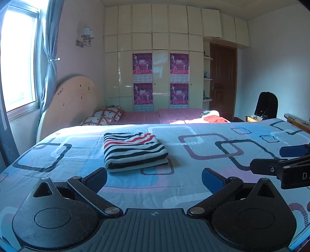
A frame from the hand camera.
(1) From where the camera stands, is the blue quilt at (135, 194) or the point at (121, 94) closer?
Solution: The blue quilt at (135, 194)
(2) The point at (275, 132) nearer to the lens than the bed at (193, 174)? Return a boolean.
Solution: False
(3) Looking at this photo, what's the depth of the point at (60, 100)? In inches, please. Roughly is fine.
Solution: Approximately 47 inches
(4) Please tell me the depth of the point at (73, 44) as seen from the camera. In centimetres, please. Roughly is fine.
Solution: Approximately 140 centimetres
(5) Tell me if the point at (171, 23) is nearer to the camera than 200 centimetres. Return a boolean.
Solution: False
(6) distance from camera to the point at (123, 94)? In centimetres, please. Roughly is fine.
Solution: Approximately 291 centimetres
